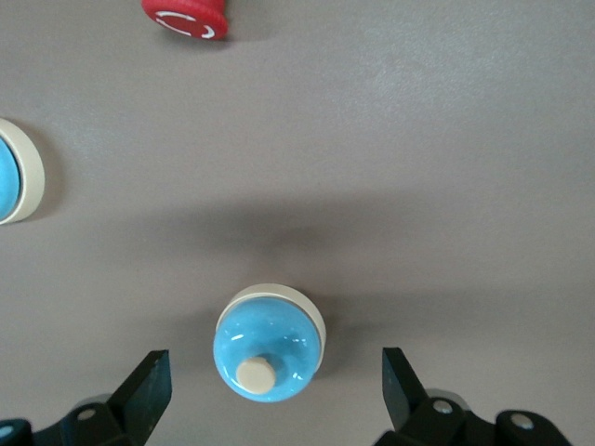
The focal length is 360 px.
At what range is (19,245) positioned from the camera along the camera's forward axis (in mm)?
227

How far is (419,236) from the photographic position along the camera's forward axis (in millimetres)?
192

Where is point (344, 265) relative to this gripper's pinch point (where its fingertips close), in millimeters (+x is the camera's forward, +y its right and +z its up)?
(38, 36, 37)

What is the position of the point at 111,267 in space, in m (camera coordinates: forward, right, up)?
(0.221, -0.117, -0.026)

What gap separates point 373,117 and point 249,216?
0.09m

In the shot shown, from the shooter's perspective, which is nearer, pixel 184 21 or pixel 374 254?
pixel 184 21

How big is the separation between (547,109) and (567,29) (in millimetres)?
35

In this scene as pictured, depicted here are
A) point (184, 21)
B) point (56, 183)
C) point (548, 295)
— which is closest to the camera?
point (184, 21)

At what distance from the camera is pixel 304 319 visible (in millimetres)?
189

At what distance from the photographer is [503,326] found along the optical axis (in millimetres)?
197

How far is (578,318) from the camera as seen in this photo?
0.625 feet

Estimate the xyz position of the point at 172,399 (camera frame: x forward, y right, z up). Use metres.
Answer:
(0.238, -0.085, -0.116)

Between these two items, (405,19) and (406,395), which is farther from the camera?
(405,19)

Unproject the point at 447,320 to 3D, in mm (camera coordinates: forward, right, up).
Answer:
(201, 83, -54)

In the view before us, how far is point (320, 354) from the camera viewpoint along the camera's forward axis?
0.652ft

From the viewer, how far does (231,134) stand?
193mm

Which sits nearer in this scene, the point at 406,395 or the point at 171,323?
the point at 406,395

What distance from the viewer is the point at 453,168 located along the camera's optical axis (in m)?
0.18

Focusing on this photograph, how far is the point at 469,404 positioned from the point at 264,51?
9.02 inches

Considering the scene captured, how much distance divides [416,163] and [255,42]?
0.337 feet

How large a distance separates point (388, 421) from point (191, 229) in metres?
0.17

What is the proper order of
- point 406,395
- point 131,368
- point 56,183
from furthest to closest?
point 131,368, point 56,183, point 406,395

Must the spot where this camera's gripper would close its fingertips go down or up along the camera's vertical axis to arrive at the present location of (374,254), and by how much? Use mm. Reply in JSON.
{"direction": "up", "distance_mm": 43}

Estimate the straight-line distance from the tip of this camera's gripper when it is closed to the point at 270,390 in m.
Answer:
0.03

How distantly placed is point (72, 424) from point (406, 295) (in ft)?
0.53

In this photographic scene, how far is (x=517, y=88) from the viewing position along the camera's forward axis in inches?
6.72

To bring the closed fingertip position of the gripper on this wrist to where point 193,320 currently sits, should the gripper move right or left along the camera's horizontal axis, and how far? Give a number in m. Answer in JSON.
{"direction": "left", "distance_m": 0.055}
